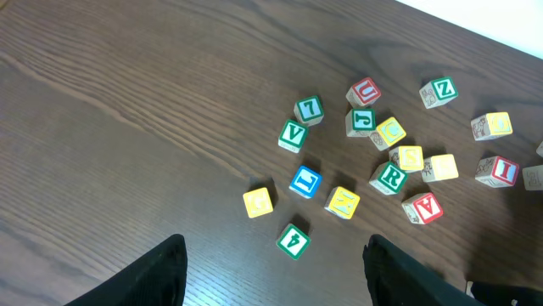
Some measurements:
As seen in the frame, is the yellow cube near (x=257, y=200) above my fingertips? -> Yes.
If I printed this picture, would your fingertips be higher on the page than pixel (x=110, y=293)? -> Yes.
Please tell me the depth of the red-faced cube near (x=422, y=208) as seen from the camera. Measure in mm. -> 332 mm.
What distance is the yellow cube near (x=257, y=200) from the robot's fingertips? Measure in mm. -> 238 mm.
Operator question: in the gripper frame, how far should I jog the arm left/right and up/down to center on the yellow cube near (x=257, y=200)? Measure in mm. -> Left 19 mm, down 124 mm.
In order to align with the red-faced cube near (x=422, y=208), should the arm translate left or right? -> Right.
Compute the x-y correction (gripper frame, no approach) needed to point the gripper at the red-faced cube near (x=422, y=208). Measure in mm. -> Right 181 mm, down 134 mm.
